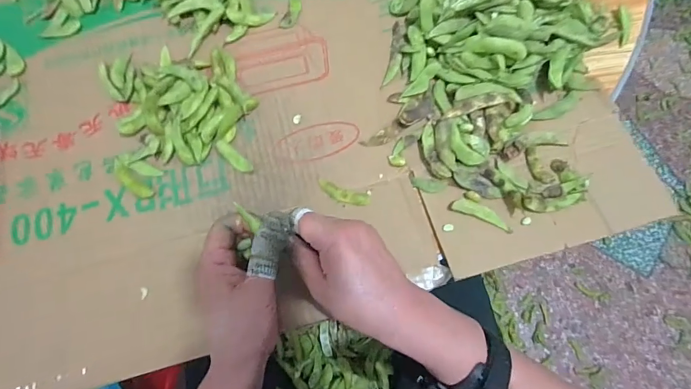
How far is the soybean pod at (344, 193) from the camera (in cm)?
40.1
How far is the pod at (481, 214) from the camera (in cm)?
38.3
